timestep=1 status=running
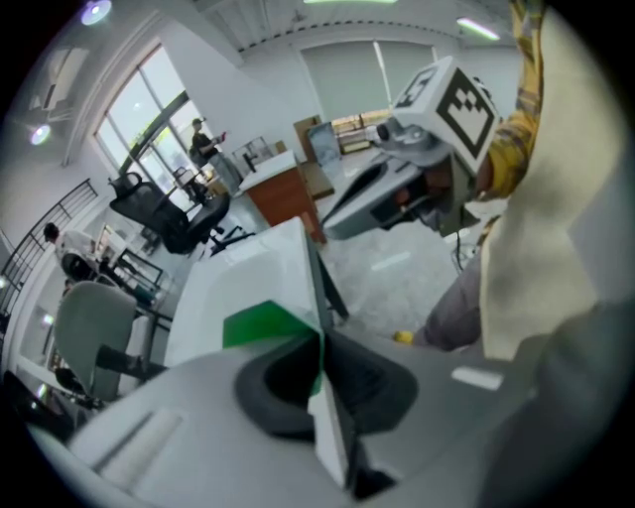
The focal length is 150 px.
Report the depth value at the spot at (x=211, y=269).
approximately 0.384 meters
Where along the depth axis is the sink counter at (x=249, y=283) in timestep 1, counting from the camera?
approximately 0.301 meters
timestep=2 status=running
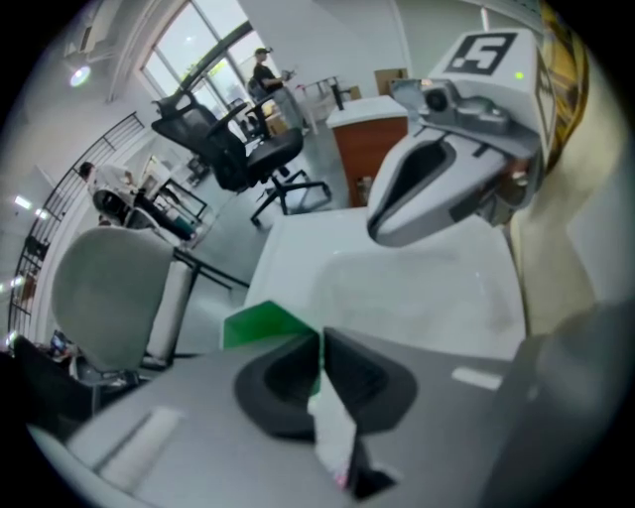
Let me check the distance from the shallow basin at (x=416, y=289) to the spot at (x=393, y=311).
approximately 0.040 meters
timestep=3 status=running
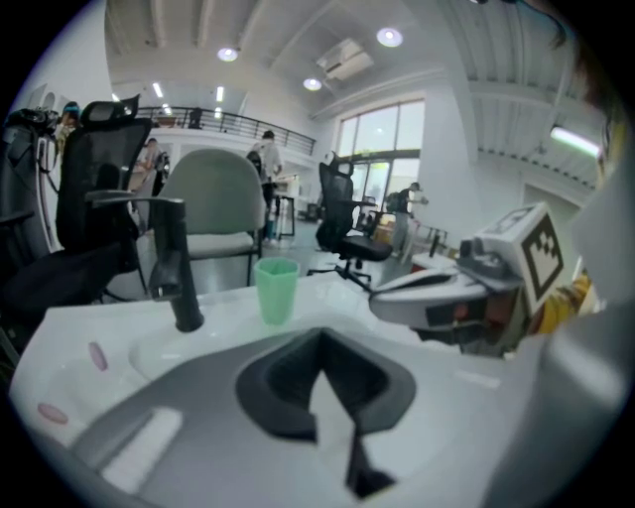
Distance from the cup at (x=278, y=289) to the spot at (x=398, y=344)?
approximately 0.216 meters
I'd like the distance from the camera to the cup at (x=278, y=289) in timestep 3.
approximately 0.197 meters
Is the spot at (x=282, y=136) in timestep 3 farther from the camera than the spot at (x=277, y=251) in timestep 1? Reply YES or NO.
YES
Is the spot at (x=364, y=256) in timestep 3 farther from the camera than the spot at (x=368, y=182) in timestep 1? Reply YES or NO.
YES
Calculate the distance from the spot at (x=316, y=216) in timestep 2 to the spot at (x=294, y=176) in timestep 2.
approximately 1.097 meters
